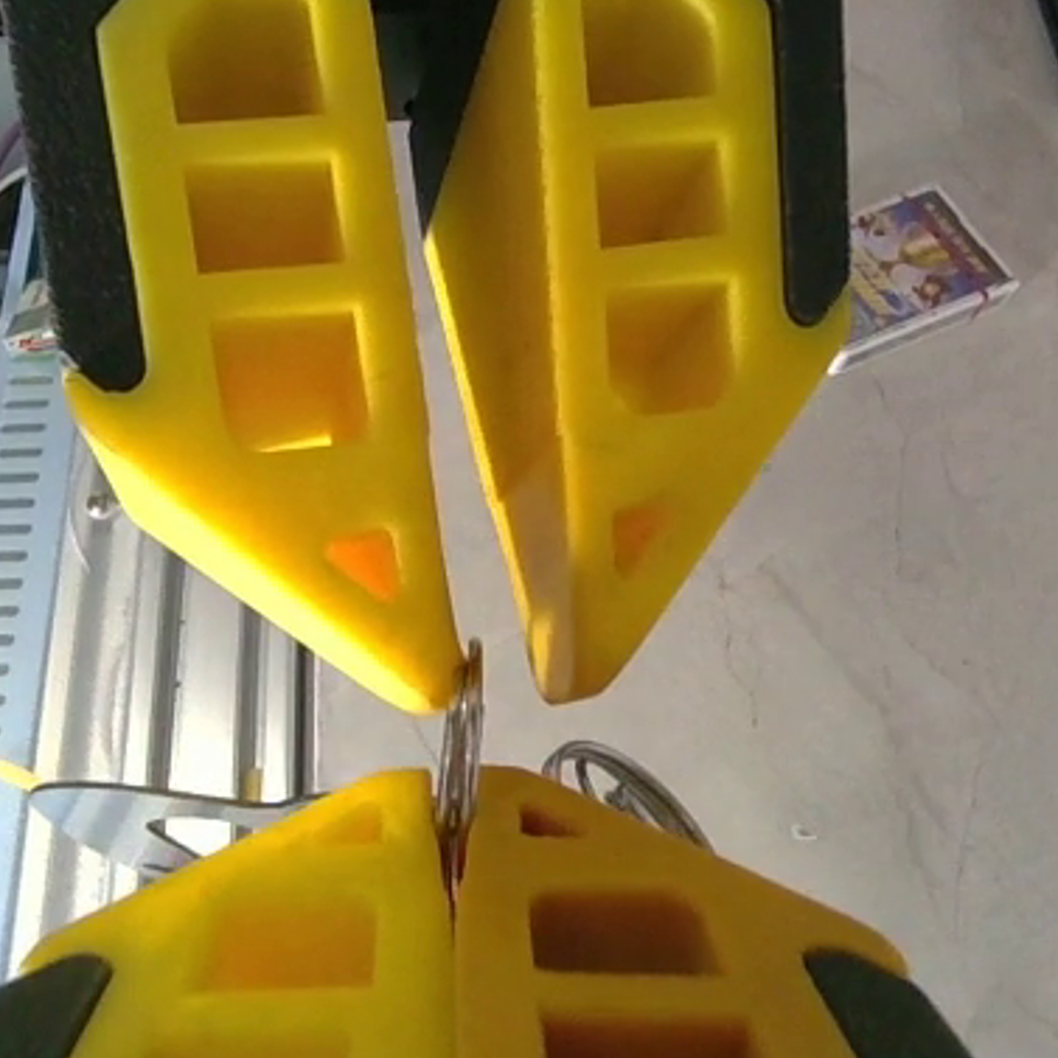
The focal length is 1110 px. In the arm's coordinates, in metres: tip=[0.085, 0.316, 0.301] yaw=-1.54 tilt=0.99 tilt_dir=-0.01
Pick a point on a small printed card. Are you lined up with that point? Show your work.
Small printed card: at (930, 276)
Spot straight below the gripper: (406, 1001)
Error right in the picture ≈ 0.215 m
Error up in the picture ≈ 0.262 m
Picture right, in the arm's axes = (cos(yaw), sin(yaw)) = (cos(-1.54), sin(-1.54)) = (0.031, -1.000)
Picture up, in the arm's axes = (-sin(yaw), cos(yaw)) = (1.000, 0.031)
Move = error right × picture right + error up × picture up = 0.215 × (0.031, -1.000) + 0.262 × (1.000, 0.031) = (0.269, -0.207) m
New position = tip + move = (0.085, 0.316) + (0.269, -0.207) = (0.354, 0.109) m
Length of the move = √(0.269² + (-0.207)²) = 0.339 m
Lined up (within 0.02 m)? 0.339 ≥ 0.02, so no
